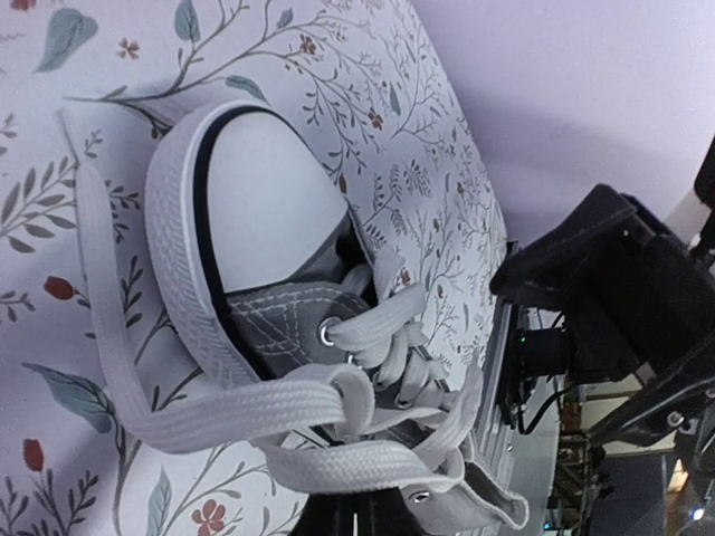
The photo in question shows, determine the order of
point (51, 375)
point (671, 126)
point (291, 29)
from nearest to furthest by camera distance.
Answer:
point (51, 375), point (291, 29), point (671, 126)

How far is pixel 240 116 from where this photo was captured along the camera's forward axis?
10.4cm

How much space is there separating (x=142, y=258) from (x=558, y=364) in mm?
457

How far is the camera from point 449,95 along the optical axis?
0.438 m

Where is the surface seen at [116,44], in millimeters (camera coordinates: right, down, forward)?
(-90, -83, 109)

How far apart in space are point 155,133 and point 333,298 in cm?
8.9

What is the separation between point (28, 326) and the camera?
0.078 m

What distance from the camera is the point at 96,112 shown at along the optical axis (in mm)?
103

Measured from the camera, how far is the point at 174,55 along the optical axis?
0.131 meters

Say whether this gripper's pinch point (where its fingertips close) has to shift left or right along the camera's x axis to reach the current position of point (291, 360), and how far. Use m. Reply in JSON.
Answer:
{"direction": "left", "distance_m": 0.019}

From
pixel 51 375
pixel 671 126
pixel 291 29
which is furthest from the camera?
pixel 671 126

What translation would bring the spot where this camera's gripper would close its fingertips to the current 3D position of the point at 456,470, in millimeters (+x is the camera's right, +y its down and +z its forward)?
(37, 24, 27)

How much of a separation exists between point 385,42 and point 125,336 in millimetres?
323

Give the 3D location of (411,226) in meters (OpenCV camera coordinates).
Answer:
(0.042, -0.027, 0.275)

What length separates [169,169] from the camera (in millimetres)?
95

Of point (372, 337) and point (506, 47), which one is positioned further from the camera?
point (506, 47)

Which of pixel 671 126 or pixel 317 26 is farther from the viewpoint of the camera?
pixel 671 126

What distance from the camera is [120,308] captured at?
4.01 inches

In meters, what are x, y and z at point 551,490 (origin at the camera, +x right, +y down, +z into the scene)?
(0.439, 0.507, 0.666)

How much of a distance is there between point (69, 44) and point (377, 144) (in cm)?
20.0

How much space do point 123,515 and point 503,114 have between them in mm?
574

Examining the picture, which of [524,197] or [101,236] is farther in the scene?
[524,197]

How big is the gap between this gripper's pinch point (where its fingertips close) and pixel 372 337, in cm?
3.8

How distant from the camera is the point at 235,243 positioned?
0.100 meters

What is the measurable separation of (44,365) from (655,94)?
0.636 meters

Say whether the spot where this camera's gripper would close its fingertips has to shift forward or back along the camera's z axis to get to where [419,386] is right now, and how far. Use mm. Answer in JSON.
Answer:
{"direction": "forward", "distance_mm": 35}

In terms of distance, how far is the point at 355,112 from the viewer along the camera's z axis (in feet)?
0.792
